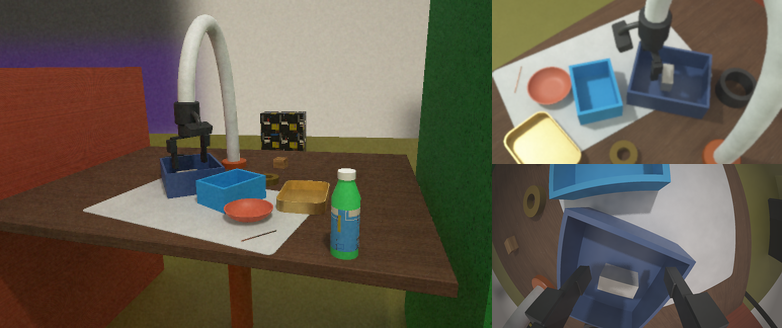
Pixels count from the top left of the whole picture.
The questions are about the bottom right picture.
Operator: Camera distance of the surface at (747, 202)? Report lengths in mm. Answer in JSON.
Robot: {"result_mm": 740}
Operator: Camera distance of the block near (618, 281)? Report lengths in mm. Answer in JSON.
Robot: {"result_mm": 157}
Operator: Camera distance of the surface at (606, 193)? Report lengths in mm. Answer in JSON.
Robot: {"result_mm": 155}
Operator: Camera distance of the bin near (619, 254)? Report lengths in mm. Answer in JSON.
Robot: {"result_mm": 186}
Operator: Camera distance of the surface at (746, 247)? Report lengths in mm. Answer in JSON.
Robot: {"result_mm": 194}
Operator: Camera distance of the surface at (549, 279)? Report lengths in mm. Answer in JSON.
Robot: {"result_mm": 214}
